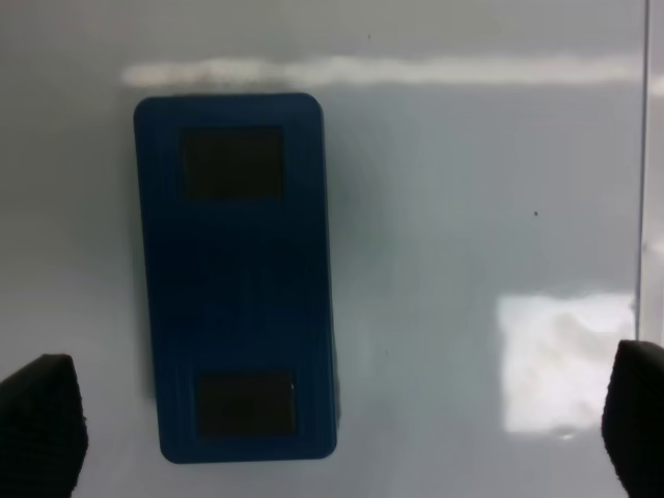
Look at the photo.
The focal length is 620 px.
In this image, the depth of the spot at (242, 59) is roughly 20.3 centimeters.
The distance from the camera to the spot at (325, 353) is 19.3 centimeters.
The Euclidean distance from the spot at (509, 101) to the spot at (215, 411) measures 13.6 centimeters.
In camera coordinates, the spot at (381, 354) has a depth of 21.3 centimeters.
The picture puts the spot at (521, 170) at a depth of 20.6 centimeters.
